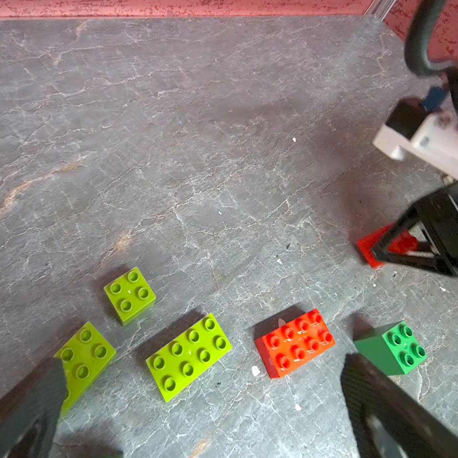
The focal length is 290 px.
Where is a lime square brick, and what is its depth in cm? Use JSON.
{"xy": [129, 292], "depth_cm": 23.5}
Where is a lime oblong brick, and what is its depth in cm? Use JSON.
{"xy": [177, 364], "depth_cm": 21.9}
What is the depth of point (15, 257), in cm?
24.8
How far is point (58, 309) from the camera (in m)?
0.236
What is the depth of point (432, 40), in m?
0.641
